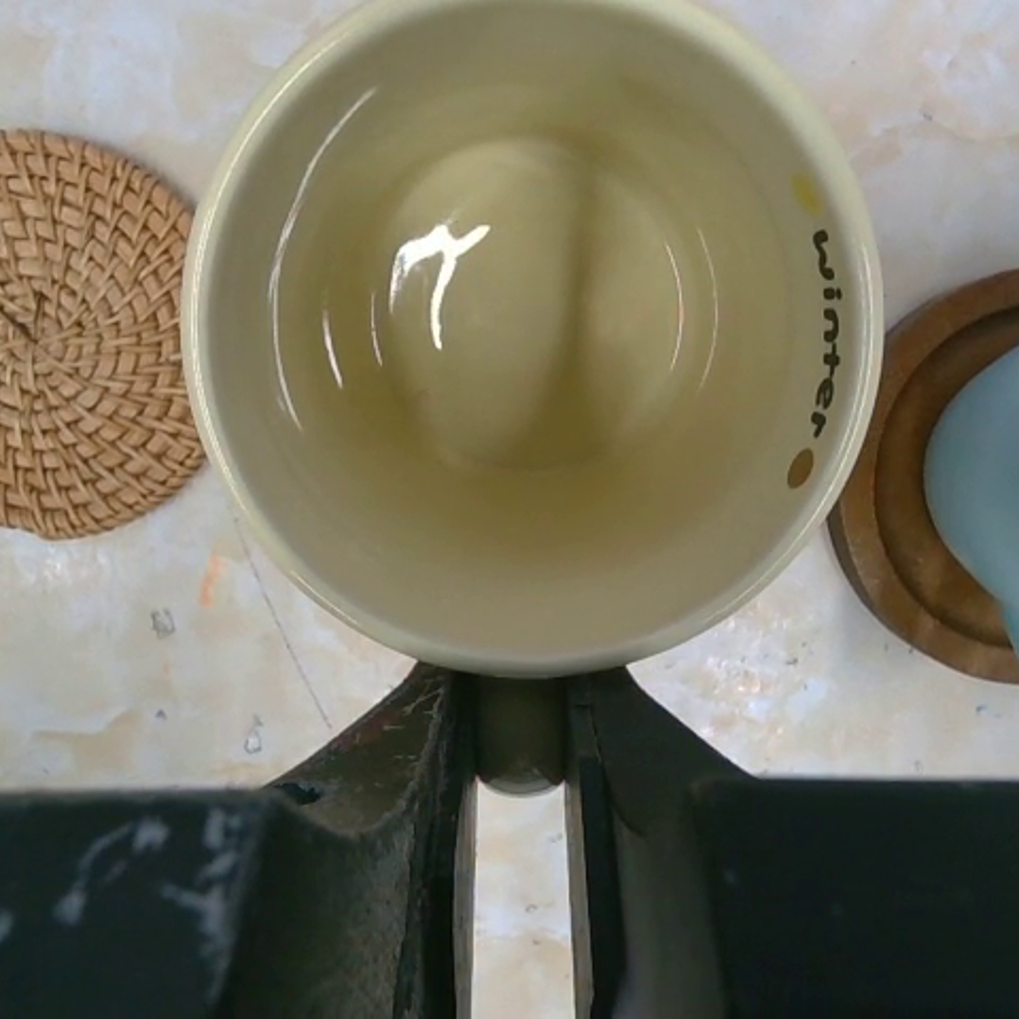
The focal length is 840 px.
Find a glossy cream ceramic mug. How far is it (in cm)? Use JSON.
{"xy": [536, 287], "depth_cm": 12.8}
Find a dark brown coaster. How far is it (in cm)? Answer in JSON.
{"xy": [907, 578], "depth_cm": 21.8}
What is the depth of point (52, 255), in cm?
20.3
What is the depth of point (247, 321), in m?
0.104
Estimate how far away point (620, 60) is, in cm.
10.2
